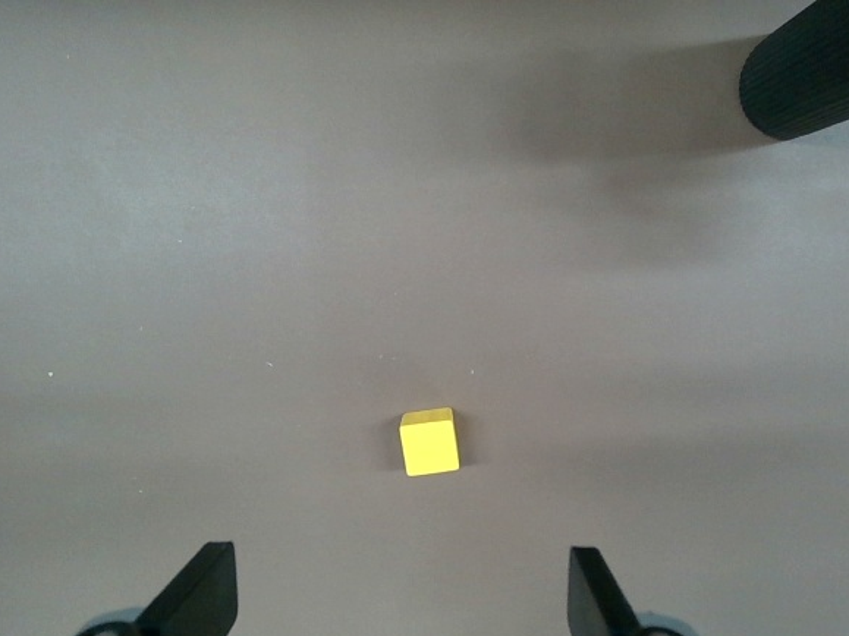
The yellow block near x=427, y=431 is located 35.4 cm from the end effector's fingertips.
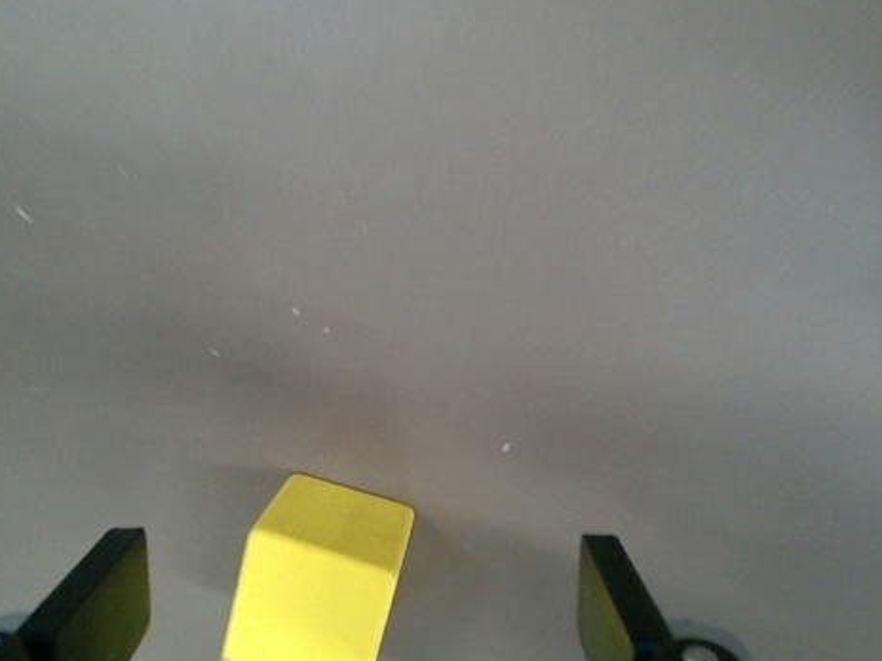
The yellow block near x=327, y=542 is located 7.8 cm from the end effector's fingertips.
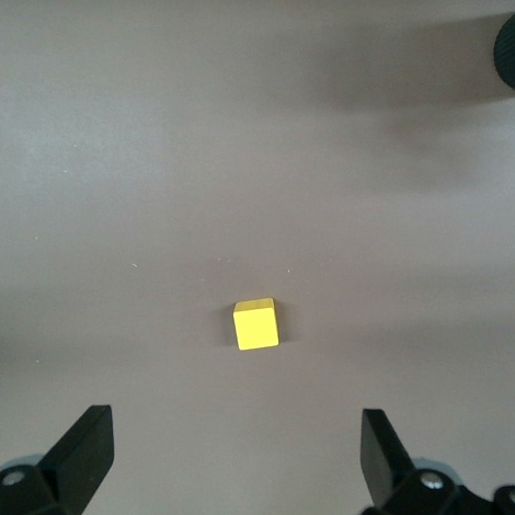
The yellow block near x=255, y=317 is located 34.7 cm from the end effector's fingertips.
